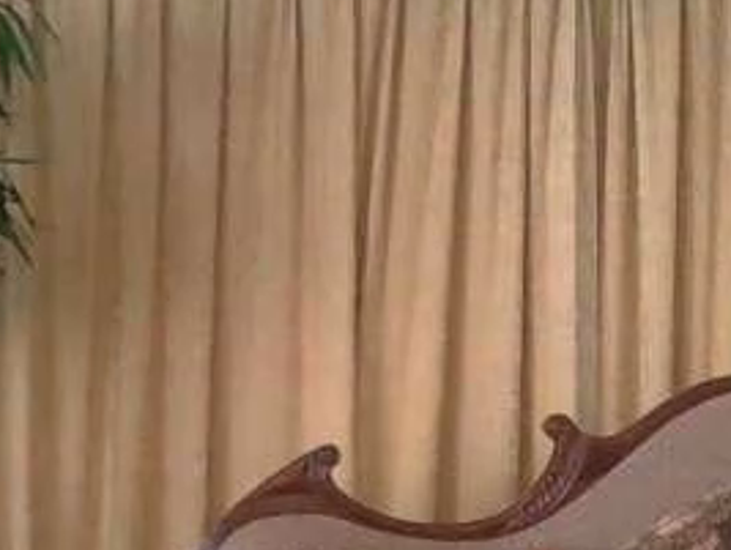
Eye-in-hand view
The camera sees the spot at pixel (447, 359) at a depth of 312 cm.
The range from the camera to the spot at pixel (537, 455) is 302 cm.
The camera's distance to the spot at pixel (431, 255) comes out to 309 cm.
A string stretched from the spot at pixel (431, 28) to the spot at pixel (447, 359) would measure 95 cm.
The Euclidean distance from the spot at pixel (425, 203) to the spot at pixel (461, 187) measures 13 cm.
